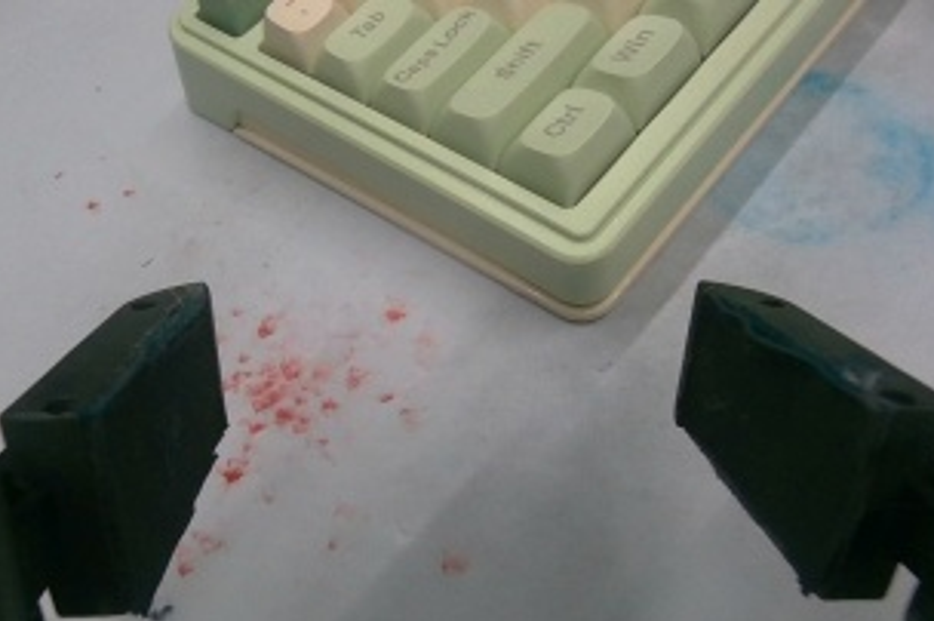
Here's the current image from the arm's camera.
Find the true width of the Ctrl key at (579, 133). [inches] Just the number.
1
